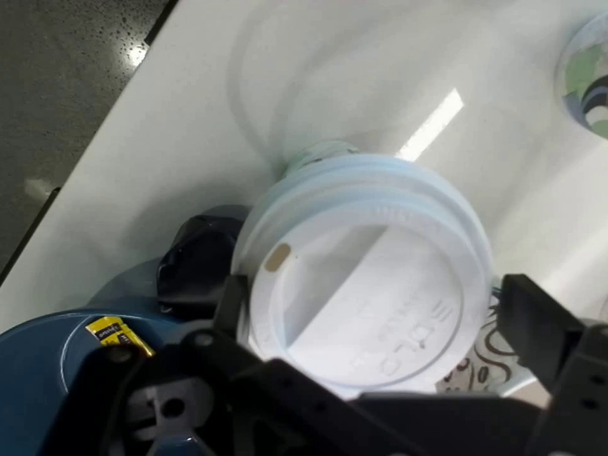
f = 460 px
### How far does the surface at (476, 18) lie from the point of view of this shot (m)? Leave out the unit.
0.233

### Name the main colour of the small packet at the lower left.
The small packet is yellow.

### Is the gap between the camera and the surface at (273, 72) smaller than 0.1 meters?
no

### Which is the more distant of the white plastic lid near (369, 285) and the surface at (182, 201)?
surface at (182, 201)

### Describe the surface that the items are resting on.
The items are on a glossy white tabletop.

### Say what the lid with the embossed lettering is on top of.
The lid is on top of a disposable cup.

